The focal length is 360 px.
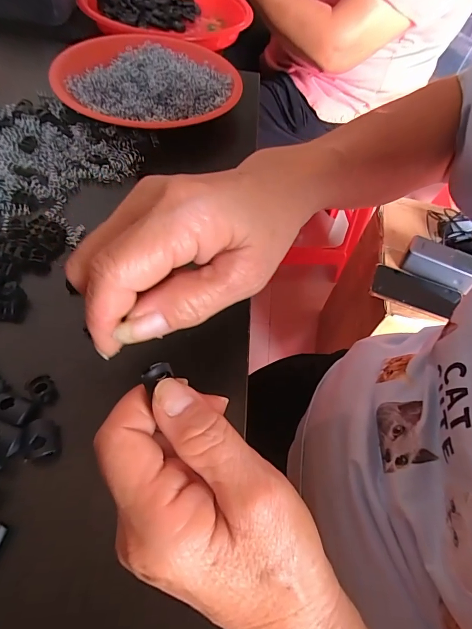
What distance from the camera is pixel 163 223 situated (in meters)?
0.138

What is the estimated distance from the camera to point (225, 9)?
1.817ft

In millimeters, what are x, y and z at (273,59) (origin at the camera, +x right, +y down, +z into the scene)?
(90, -610, 833)

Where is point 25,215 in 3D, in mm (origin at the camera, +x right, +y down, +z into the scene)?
(-169, -81, 293)

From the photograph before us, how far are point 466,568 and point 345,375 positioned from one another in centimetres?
17.8

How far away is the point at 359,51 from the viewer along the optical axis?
61.4 centimetres

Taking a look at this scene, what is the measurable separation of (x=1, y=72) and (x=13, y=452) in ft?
1.495

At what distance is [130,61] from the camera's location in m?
0.383

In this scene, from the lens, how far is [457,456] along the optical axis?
195 millimetres

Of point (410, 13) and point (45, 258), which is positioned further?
point (410, 13)

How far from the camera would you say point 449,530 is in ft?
0.664

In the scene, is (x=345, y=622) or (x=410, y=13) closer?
(x=345, y=622)

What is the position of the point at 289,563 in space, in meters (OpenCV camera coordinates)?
(0.020, 0.090, 0.131)

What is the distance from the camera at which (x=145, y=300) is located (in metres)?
0.154

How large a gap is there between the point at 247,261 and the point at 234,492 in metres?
0.092

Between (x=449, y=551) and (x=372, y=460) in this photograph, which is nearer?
(x=449, y=551)

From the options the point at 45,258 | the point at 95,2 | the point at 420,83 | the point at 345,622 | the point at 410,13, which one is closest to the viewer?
the point at 345,622

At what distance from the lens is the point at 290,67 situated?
2.552ft

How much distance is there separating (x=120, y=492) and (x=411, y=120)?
0.287 metres

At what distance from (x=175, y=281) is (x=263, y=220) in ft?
0.162

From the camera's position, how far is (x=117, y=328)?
5.99 inches

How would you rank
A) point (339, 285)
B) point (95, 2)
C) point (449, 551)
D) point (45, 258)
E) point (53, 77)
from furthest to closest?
point (339, 285) → point (95, 2) → point (53, 77) → point (45, 258) → point (449, 551)

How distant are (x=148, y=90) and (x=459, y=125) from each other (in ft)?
0.966
